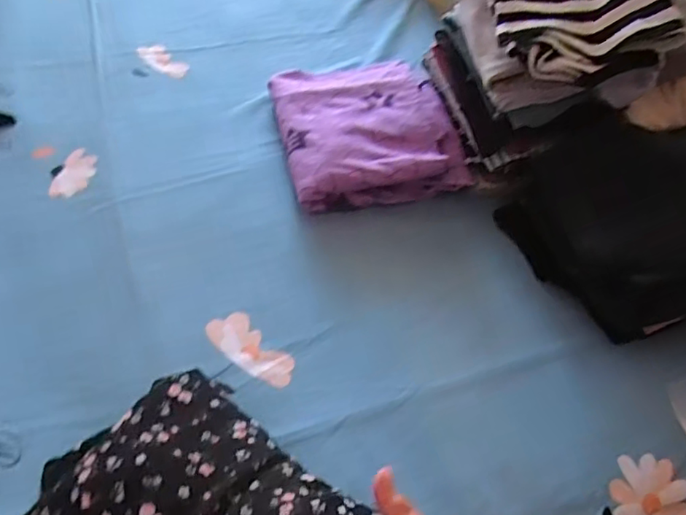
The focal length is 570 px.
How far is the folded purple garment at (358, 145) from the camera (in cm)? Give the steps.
Edges: (285, 159), (450, 119)
True span ≈ 25.1 cm
Span in the image = √((450 - 285)² + (159 - 119)²) = 170 px
Distance from the camera = focal length × true span / span in the image = 570 × 25.1 / 170 = 84.2 cm
